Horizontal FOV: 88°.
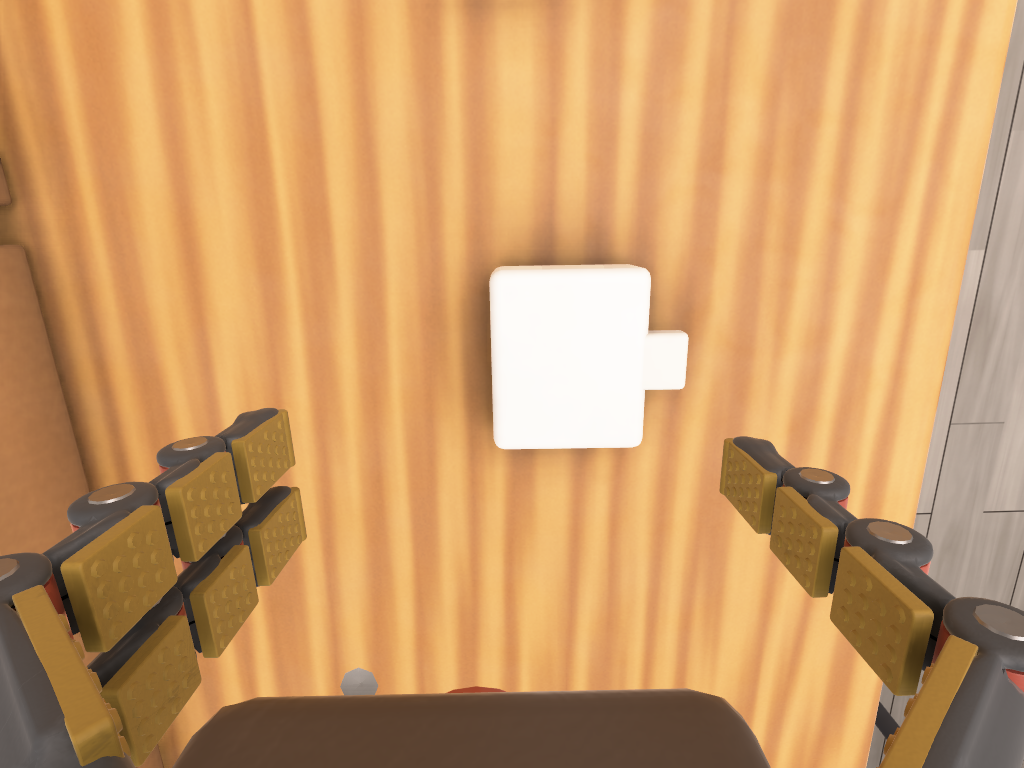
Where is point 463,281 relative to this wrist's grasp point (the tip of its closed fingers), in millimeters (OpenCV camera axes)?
(-26, -84, 127)

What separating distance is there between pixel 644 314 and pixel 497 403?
0.283 ft

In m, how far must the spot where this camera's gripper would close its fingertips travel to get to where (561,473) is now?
0.16

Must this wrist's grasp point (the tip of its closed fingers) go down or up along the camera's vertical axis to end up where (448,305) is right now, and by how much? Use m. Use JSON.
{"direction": "up", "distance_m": 0.071}

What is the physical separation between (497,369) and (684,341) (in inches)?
3.74

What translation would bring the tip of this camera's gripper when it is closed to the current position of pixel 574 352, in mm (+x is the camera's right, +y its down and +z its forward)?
(32, -42, 99)

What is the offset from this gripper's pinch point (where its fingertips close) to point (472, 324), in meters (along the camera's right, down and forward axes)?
(-0.021, -0.060, 0.133)

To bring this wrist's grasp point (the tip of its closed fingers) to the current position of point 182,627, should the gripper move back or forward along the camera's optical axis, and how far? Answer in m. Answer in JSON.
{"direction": "back", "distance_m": 0.056}

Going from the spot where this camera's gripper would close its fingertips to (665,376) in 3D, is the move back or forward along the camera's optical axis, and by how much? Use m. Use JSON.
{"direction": "forward", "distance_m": 0.103}

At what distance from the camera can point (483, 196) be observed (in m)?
0.28

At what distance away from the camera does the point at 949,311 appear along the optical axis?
0.980ft

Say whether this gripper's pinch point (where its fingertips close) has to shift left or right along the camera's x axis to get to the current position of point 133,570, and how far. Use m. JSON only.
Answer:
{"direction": "left", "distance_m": 0.069}

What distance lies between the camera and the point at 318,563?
342 millimetres

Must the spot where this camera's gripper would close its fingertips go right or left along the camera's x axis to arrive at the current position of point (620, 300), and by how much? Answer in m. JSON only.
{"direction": "right", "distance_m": 0.054}

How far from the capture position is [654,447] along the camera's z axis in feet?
1.05

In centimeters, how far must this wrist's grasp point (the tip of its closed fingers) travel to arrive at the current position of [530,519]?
17.7

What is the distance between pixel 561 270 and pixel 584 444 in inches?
3.59

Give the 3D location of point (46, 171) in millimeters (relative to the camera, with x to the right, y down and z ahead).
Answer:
(-245, -112, 278)

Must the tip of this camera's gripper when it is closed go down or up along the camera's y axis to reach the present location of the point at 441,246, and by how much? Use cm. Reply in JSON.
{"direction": "up", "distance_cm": 10.2}

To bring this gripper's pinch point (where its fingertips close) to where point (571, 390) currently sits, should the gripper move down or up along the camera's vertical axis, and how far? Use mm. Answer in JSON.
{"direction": "up", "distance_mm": 23}
